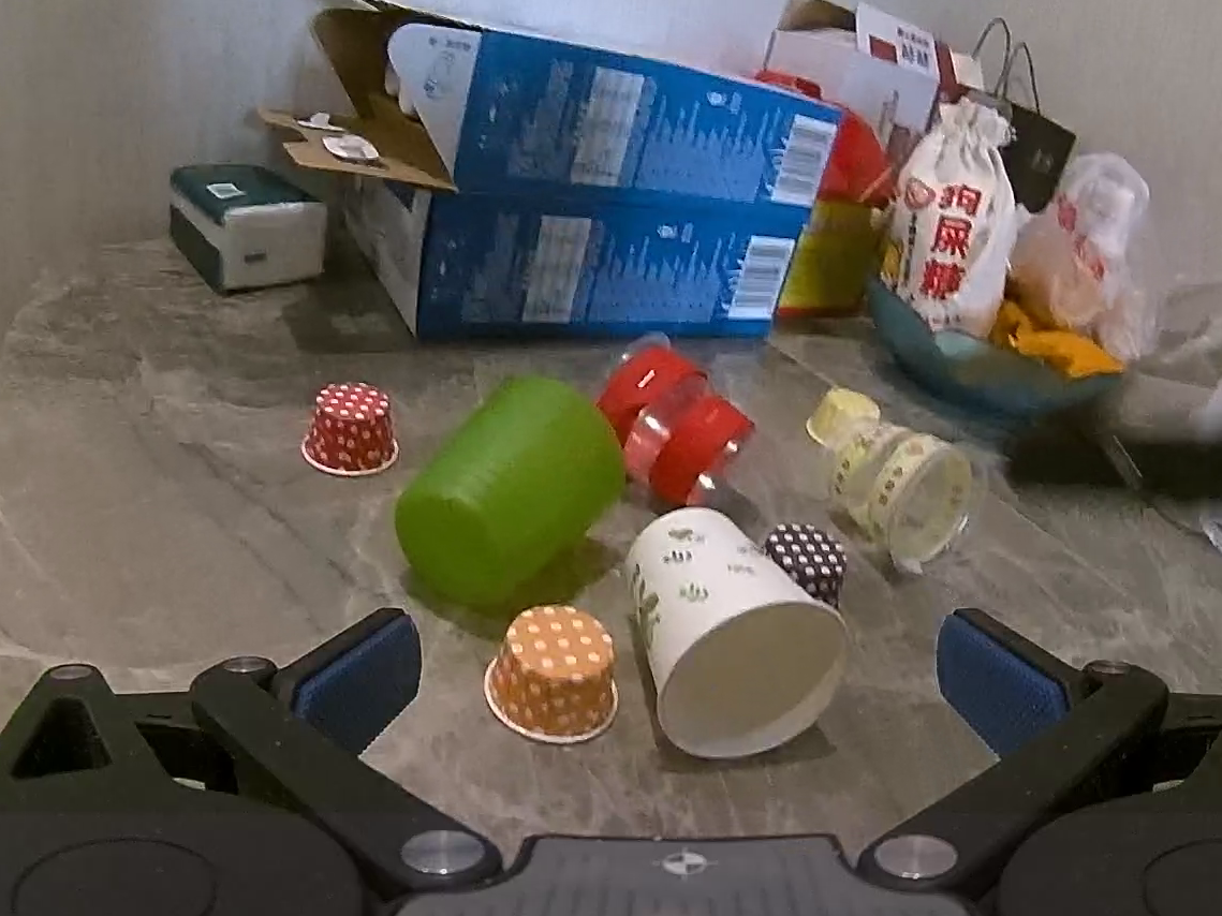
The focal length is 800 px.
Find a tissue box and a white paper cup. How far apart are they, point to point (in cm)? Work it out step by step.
Tissue box: at (247, 224), depth: about 49.4 cm
White paper cup: at (732, 632), depth: about 25.0 cm
Gap in the image plane: about 38.2 cm
Depth gap = 49.4 - 25.0 = 24.4 cm
Distance = sqrt(gap in the image plane^2 + depth gap^2) = sqrt(38.2^2 + 24.4^2) = 45.3 cm
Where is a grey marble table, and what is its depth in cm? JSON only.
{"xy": [140, 445], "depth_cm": 33.8}
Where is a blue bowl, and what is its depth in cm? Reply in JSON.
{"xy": [982, 358], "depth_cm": 58.6}
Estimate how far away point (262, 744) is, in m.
0.072
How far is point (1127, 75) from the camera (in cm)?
88.0
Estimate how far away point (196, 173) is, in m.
0.540
